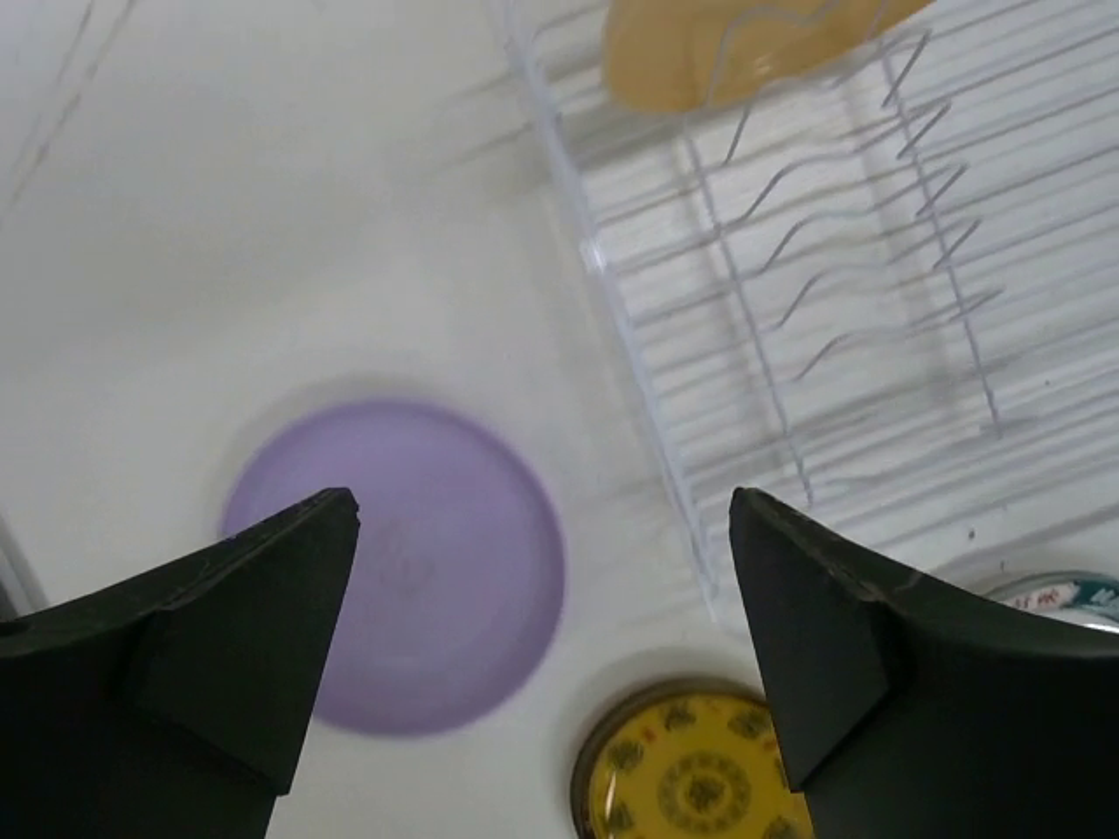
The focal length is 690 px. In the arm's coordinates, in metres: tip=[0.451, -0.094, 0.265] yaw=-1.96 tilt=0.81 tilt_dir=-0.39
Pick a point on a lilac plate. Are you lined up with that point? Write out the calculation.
Lilac plate: at (411, 560)
Going straight down, the gripper lands at: (557, 425)
Offset right in the image ≈ -0.086 m
Offset up in the image ≈ -0.080 m
Image right, in the arm's axes = (cos(yaw), sin(yaw)) = (cos(-1.96), sin(-1.96)) = (-0.379, -0.925)
Image up, in the arm's axes = (-sin(yaw), cos(yaw)) = (0.925, -0.379)
Move = offset right × image right + offset up × image up = -0.086 × (-0.379, -0.925) + (-0.080) × (0.925, -0.379) = (-0.041, 0.110) m
Target = tip + move = (0.451, -0.094) + (-0.041, 0.110) = (0.410, 0.016) m
Length of the move = √((-0.041)² + 0.110²) = 0.117 m
Lined up (within 0.02 m)? 0.117 ≥ 0.02, so no
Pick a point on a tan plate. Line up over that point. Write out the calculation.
Tan plate: at (735, 44)
Going straight down, the gripper lands at: (557, 425)
Offset right in the image ≈ 0.081 m
Offset up in the image ≈ 0.172 m
Image right, in the arm's axes = (cos(yaw), sin(yaw)) = (cos(-1.96), sin(-1.96)) = (-0.379, -0.925)
Image up, in the arm's axes = (-sin(yaw), cos(yaw)) = (0.925, -0.379)
Move = offset right × image right + offset up × image up = 0.081 × (-0.379, -0.925) + 0.172 × (0.925, -0.379) = (0.128, -0.140) m
Target = tip + move = (0.451, -0.094) + (0.128, -0.140) = (0.579, -0.234) m
Length of the move = √(0.128² + (-0.140)²) = 0.190 m
Already lined up (within 0.02 m)? 0.190 ≥ 0.02, so no
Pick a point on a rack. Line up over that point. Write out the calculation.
Rack: at (787, 350)
Going straight down, the gripper lands at: (557, 425)
Offset right in the image ≈ 0.132 m
Offset up in the image ≈ 0.042 m
Image right, in the arm's axes = (cos(yaw), sin(yaw)) = (cos(-1.96), sin(-1.96)) = (-0.379, -0.925)
Image up, in the arm's axes = (-sin(yaw), cos(yaw)) = (0.925, -0.379)
Move = offset right × image right + offset up × image up = 0.132 × (-0.379, -0.925) + 0.042 × (0.925, -0.379) = (-0.011, -0.138) m
Target = tip + move = (0.451, -0.094) + (-0.011, -0.138) = (0.440, -0.232) m
Length of the move = √((-0.011)² + (-0.138)²) = 0.138 m
Already lined up (within 0.02 m)? 0.138 ≥ 0.02, so no
